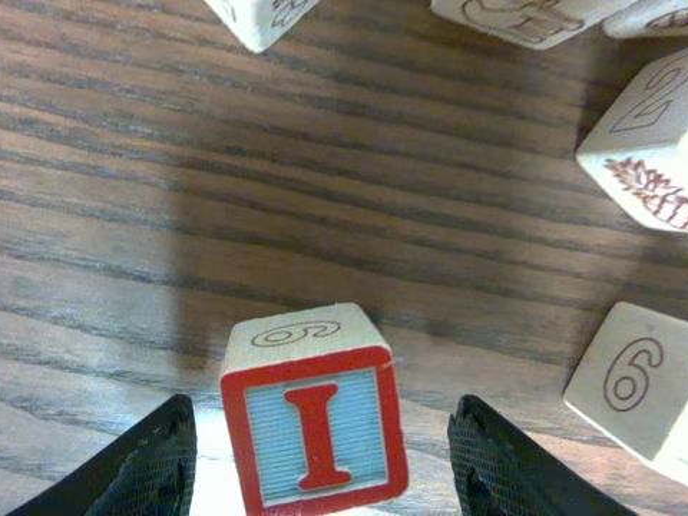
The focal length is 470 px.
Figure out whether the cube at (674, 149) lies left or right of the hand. Right.
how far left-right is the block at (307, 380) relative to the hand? Left by 0.1 cm.
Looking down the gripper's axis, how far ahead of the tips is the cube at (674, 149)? Around 1.3 cm.
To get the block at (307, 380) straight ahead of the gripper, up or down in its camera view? Up.
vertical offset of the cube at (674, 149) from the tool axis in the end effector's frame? Up by 5.3 cm.
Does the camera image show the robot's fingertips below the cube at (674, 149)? Yes.
